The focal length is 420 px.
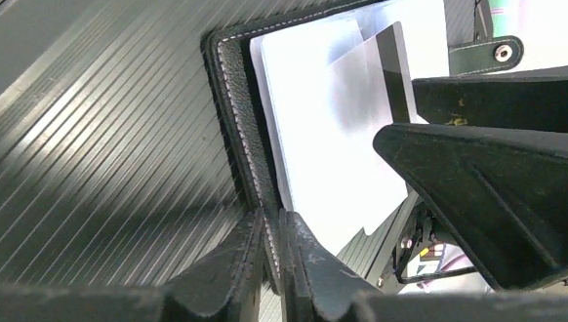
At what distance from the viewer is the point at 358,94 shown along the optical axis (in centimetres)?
18.0

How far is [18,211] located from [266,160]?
3.12 inches

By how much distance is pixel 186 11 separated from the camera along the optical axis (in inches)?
5.13

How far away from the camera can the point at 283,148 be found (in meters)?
0.151

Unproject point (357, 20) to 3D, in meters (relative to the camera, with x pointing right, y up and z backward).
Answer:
(0.031, 0.059, -0.177)

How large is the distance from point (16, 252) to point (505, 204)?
153 millimetres

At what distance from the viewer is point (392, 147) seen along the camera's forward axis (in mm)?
165

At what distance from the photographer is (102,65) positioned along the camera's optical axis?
0.114 metres

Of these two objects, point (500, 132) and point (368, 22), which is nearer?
point (500, 132)

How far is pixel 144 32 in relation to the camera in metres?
0.122

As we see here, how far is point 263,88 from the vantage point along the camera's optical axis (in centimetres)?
14.4

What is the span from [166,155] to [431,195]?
0.102 m

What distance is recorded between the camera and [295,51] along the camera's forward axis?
0.153m

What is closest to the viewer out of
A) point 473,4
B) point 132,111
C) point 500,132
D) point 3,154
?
point 3,154

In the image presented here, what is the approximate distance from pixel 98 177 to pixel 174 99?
33 mm

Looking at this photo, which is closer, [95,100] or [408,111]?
[95,100]

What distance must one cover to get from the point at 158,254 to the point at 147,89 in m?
0.052

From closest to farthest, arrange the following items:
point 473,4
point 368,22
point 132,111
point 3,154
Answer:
point 3,154, point 132,111, point 368,22, point 473,4

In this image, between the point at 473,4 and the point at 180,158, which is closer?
the point at 180,158

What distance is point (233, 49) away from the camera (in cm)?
13.9

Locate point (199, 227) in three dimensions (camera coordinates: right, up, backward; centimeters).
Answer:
(-2.9, -2.3, -14.3)

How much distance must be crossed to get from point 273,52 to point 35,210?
88mm

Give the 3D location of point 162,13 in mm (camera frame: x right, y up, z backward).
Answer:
(-36, 44, -125)
